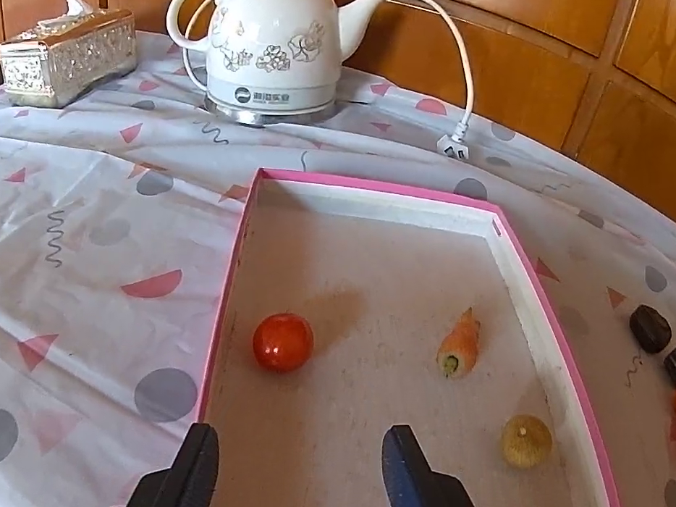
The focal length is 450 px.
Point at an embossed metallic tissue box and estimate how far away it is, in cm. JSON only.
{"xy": [67, 60], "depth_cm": 43.0}
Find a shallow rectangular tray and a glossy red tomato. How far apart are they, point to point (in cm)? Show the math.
Shallow rectangular tray: pixel (596, 451), depth ~ 17.6 cm
Glossy red tomato: pixel (282, 342), depth ~ 20.9 cm
Gap in the image plane ~ 16.3 cm
Depth gap = 20.9 - 17.6 = 3.3 cm
Straight-line distance = sqrt(gap in the image plane**2 + depth gap**2) = sqrt(16.3**2 + 3.3**2) = 16.6 cm
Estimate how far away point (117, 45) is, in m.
0.49
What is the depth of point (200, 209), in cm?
31.5
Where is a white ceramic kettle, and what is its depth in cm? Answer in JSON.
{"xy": [277, 38], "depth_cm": 37.0}
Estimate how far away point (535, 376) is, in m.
0.24
